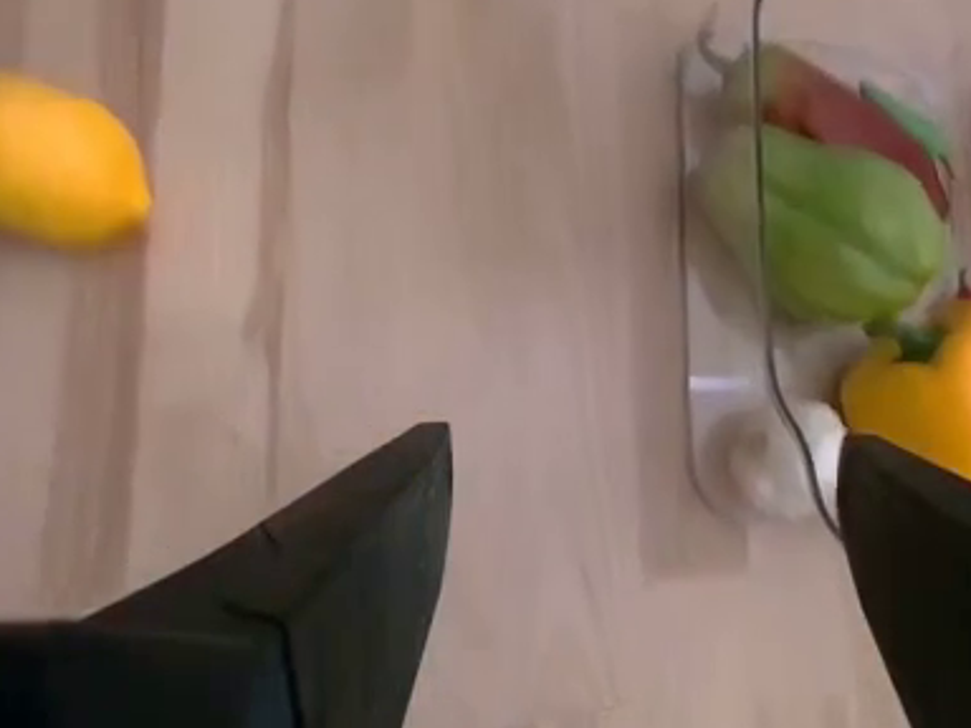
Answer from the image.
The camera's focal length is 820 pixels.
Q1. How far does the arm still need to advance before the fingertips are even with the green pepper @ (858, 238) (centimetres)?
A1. 21.2 centimetres

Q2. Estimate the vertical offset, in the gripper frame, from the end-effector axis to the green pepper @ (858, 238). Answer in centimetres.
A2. down by 2.6 centimetres

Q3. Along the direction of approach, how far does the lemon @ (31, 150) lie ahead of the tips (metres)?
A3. 0.157 metres

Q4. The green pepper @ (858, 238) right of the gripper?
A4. yes

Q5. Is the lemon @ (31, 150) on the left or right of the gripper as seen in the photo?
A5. left

